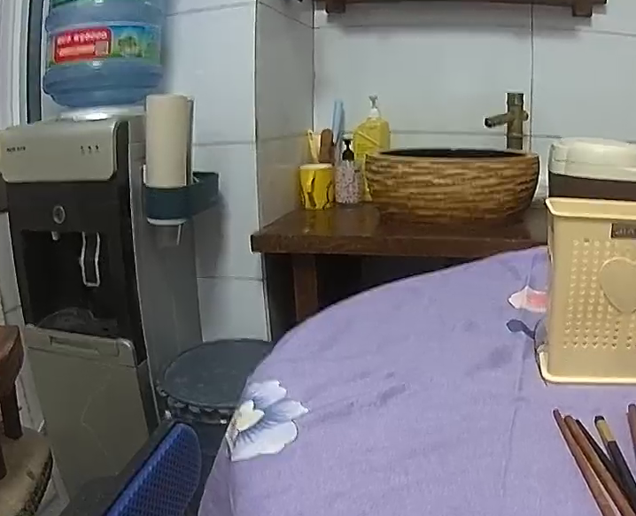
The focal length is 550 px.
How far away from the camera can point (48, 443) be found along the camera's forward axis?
0.600m

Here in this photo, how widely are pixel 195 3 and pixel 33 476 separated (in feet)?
3.174

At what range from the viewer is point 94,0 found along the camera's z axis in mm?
893

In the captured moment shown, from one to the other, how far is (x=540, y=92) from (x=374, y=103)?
1.457 feet

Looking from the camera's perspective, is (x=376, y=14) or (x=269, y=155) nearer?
(x=269, y=155)

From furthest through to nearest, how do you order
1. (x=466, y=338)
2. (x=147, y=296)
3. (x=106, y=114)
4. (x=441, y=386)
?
(x=147, y=296) > (x=106, y=114) > (x=466, y=338) > (x=441, y=386)

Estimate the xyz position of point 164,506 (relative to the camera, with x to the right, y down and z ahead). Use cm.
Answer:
(-3.3, 4.9, 9.9)

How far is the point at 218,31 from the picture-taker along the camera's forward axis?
3.557ft

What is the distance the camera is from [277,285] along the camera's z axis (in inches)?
48.61

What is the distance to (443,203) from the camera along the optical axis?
3.373ft

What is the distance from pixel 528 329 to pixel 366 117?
3.333 feet

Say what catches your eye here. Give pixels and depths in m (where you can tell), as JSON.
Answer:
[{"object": "sink counter", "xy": [446, 198], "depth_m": 1.021}, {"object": "water dispenser", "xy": [83, 234]}]

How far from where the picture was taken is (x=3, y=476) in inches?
19.54

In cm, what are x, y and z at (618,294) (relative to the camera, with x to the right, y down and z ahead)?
(24.6, 3.0, 39.9)

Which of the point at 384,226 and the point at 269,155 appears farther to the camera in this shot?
the point at 269,155

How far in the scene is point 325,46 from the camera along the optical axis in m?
1.430

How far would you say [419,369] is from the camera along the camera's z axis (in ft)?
1.600

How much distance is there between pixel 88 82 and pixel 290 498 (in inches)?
35.56
